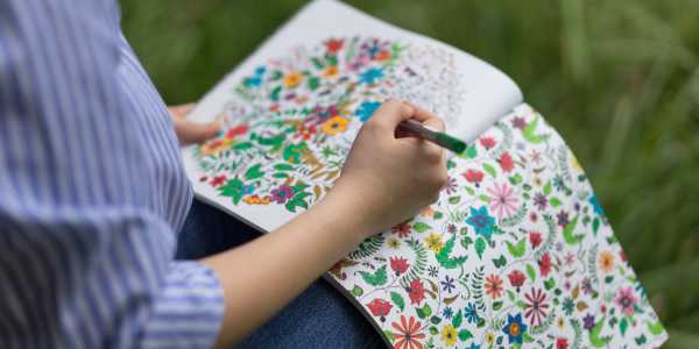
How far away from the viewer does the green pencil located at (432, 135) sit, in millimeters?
From where the picture was taken, the green pencil located at (432, 135) is about 840mm away.

